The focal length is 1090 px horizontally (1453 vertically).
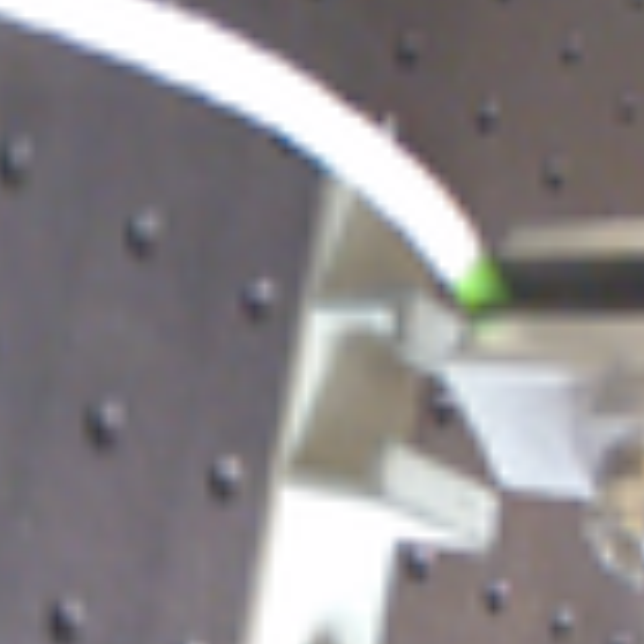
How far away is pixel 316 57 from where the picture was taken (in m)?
0.20

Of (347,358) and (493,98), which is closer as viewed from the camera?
(347,358)

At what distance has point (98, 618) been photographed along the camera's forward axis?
170mm

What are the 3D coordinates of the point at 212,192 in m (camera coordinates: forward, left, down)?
(0.187, 0.019, -0.017)

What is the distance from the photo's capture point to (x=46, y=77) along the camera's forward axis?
6.59 inches

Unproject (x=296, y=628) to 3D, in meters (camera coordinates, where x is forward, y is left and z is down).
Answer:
(0.193, 0.005, 0.041)

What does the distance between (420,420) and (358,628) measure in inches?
1.39

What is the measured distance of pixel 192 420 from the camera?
0.600 ft

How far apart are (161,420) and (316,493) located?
0.03m

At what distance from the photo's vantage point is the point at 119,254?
0.574 feet

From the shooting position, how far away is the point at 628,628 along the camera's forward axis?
26.5cm

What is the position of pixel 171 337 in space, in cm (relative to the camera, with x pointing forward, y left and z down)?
(18.1, 2.5, 0.2)

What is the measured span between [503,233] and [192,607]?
0.318 feet

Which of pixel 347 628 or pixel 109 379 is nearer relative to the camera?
pixel 109 379

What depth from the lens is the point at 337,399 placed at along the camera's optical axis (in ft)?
0.64

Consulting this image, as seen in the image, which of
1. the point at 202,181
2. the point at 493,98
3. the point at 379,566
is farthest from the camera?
the point at 493,98

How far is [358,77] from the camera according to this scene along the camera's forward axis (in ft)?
0.69

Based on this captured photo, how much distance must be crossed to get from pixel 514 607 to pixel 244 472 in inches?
3.05

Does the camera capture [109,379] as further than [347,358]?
No

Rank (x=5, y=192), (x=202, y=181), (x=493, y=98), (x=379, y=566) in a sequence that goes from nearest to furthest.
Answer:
(x=5, y=192)
(x=202, y=181)
(x=379, y=566)
(x=493, y=98)

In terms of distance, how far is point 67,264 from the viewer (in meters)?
0.17

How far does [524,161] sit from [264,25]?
0.242 ft

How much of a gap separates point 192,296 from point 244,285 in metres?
0.01
